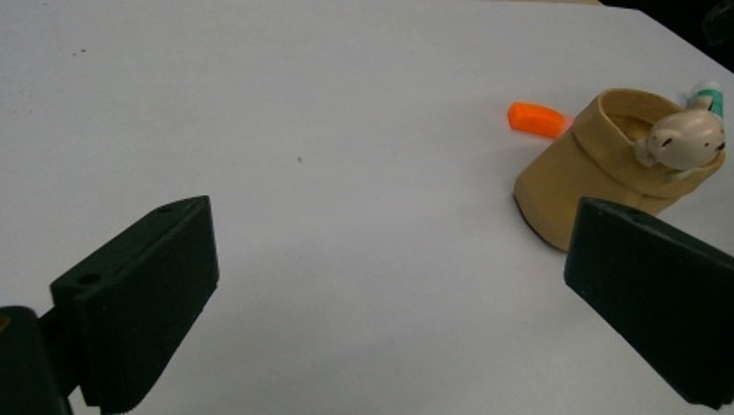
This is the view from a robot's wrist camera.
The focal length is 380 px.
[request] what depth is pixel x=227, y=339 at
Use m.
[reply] 0.162
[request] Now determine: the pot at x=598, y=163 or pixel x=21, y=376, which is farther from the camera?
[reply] pot at x=598, y=163
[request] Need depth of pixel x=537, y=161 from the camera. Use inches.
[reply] 9.3
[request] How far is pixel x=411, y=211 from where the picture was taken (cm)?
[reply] 22.9
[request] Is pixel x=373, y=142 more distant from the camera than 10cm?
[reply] yes
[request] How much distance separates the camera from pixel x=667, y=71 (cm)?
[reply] 45.6
